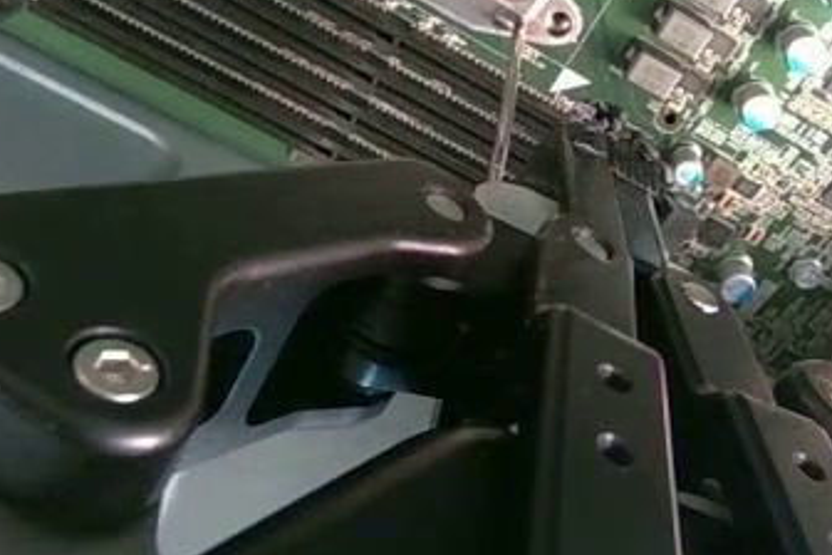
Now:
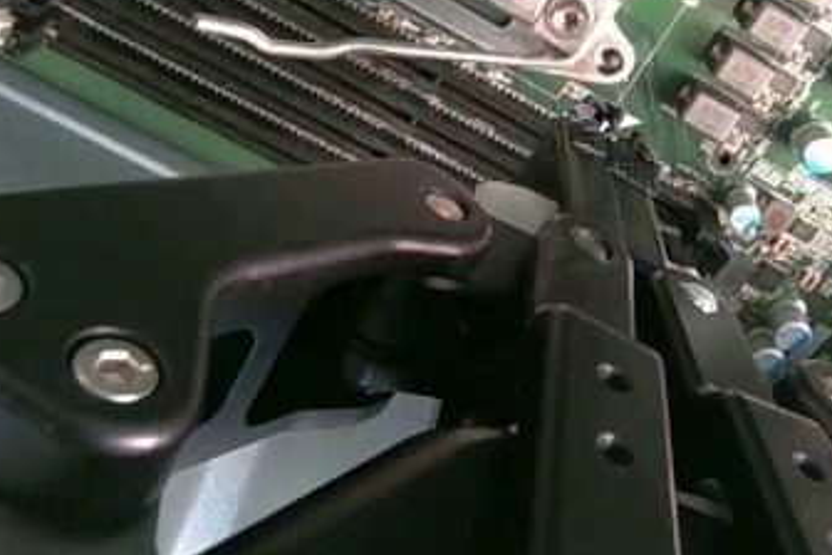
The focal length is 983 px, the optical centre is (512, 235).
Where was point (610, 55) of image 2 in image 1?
[559, 18]
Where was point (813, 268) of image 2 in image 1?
[757, 224]
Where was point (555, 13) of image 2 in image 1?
out of view
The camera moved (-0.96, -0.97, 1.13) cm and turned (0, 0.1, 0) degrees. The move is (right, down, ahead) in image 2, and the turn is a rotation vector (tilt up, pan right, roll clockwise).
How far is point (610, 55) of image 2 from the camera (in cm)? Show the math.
In image 1: (559, 18)
Lens distortion: small
Without the rotation = (559, 18) rotated by (0, -0.1, 0) degrees = (557, 18)
Disparity in x = 557 - 610 = -53 px
Pixels from centre = 557 - 512 = 45 px
Depth = (focal length * move right - pixels from centre * move ahead) / disparity = (983 * (-0.96) - 45 * 1.13) / (-53) = (-943.68 - 50.85) / (-53) = -994.53 / (-53) = 18.8 cm
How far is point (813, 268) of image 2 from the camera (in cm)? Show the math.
In image 1: (757, 224)
Lens distortion: small
Without the rotation = (757, 224) rotated by (0, -0.1, 0) degrees = (755, 224)
Disparity in x = 755 - 813 = -58 px
Pixels from centre = 755 - 512 = 243 px
Depth = (focal length * move right - pixels from centre * move ahead) / disparity = (983 * (-0.96) - 243 * 1.13) / (-58) = (-943.68 - 274.59) / (-58) = -1218.27 / (-58) = 21.0 cm
